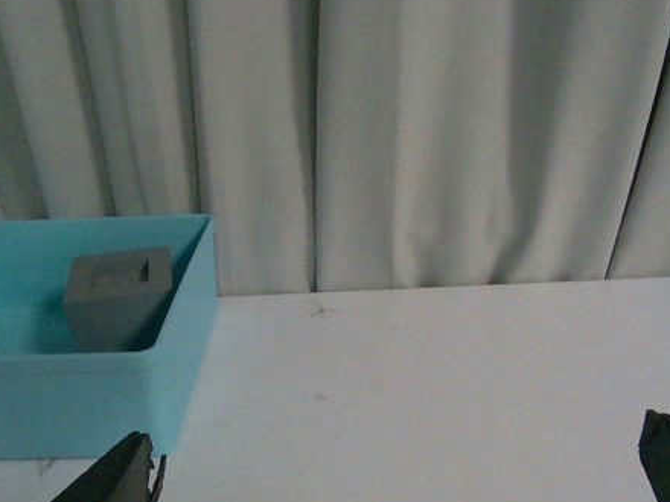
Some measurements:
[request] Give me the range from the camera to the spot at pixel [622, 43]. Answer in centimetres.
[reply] 53.7 cm
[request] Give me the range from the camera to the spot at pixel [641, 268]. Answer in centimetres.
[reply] 66.9 cm
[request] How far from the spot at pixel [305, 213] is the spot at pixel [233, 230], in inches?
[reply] 3.0 in
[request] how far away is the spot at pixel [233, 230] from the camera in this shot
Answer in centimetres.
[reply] 61.9 cm
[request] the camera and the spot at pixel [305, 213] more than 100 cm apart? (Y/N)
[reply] N
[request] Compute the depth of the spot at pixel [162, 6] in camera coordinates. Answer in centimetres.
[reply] 51.7 cm
